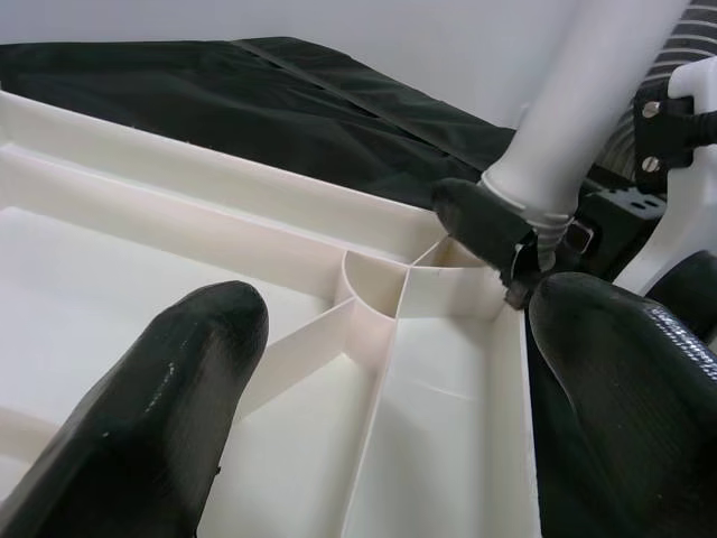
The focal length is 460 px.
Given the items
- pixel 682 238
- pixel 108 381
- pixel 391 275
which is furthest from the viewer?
pixel 391 275

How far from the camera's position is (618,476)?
0.071 m

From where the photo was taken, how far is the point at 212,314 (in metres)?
0.076

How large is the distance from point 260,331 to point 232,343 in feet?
0.055

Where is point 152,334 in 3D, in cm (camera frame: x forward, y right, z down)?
(6.8, -3.2, 1.0)

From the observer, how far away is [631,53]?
171mm

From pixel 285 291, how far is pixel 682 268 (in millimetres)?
171

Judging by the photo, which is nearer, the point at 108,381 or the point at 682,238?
the point at 108,381

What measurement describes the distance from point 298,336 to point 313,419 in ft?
0.115

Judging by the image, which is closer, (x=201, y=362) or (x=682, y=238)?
(x=201, y=362)

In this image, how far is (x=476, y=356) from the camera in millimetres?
221

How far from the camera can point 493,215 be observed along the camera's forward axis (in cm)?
19.3

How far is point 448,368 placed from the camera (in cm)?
21.5

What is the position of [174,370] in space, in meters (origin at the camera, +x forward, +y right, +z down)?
(0.062, -0.026, 0.014)

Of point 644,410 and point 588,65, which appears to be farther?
point 588,65

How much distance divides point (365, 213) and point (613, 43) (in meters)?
0.129

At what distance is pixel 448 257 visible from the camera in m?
0.236

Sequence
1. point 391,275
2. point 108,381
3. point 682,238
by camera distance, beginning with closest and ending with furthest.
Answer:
1. point 108,381
2. point 682,238
3. point 391,275

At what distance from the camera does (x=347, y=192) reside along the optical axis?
0.768 feet

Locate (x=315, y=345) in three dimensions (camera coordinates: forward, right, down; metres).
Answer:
(0.191, -0.021, 0.033)

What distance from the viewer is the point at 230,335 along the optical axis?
0.258 ft

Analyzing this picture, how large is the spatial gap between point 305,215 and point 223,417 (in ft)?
0.580

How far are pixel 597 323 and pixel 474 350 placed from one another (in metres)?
0.150
